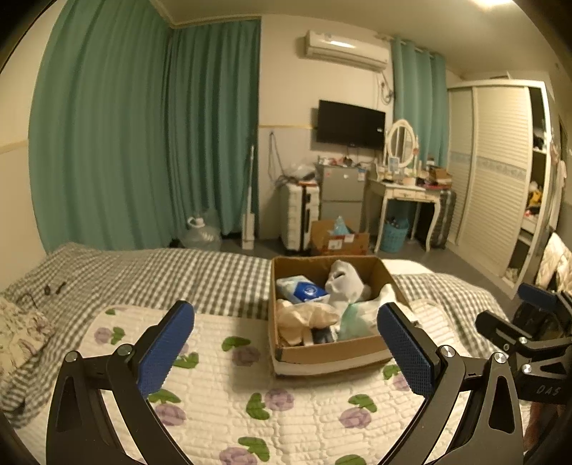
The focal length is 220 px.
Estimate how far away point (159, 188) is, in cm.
169.4
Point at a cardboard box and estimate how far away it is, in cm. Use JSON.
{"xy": [356, 243], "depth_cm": 160.0}
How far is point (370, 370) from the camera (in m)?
0.311
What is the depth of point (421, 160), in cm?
200.1
